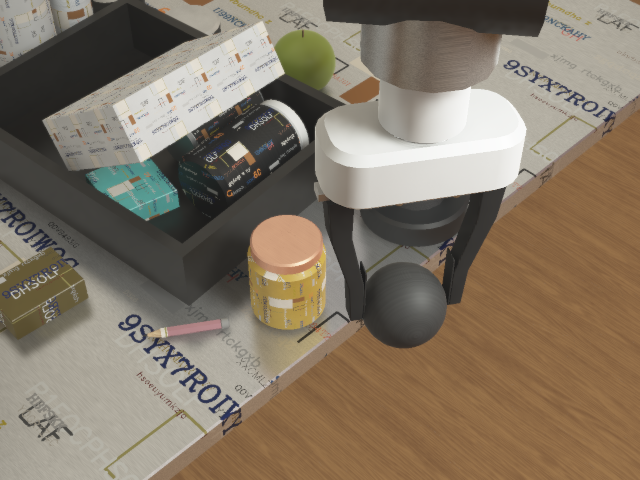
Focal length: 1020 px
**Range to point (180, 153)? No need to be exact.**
I'd estimate 121 cm.

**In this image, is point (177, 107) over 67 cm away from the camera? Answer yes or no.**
Yes

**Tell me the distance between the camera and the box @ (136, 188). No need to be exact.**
116 cm or so.

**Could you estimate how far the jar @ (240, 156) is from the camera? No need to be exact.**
Looks like 112 cm.

